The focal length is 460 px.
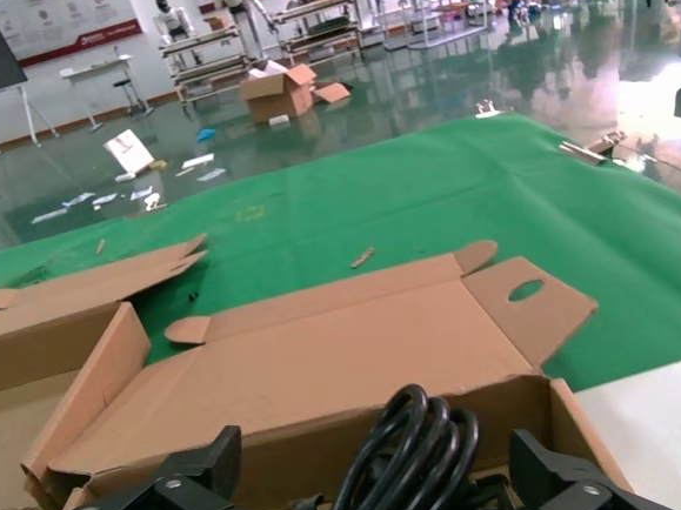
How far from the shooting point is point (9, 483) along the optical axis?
0.327 meters

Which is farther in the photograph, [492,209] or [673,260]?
[492,209]

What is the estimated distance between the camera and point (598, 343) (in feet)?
0.978

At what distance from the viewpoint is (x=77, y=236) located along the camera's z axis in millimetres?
766

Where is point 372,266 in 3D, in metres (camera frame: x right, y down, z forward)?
(0.031, 0.011, 0.453)

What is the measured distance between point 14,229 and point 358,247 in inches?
154.93

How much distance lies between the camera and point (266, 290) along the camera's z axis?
46.5cm

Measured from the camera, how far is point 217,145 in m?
4.273

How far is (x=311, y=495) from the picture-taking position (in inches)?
9.78

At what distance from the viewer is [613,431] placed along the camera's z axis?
9.52 inches

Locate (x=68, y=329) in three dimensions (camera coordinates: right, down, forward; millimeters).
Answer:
(-245, 67, 417)

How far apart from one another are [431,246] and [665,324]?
21.0 centimetres

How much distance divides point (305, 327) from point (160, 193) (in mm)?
3302

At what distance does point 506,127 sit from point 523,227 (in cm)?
30.3

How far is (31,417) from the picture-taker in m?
0.387

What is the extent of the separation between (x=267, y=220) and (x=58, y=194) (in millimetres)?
4257

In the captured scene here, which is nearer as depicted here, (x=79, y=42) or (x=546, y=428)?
(x=546, y=428)

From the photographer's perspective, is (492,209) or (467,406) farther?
(492,209)

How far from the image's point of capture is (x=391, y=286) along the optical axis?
404mm

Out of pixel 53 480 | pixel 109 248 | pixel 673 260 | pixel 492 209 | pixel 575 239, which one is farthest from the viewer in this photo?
pixel 109 248

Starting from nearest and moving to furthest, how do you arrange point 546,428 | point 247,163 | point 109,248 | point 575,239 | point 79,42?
1. point 546,428
2. point 575,239
3. point 109,248
4. point 247,163
5. point 79,42

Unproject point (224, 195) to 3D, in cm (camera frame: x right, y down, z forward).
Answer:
(-18.9, -9.7, 75.3)

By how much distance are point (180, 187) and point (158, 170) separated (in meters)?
0.721
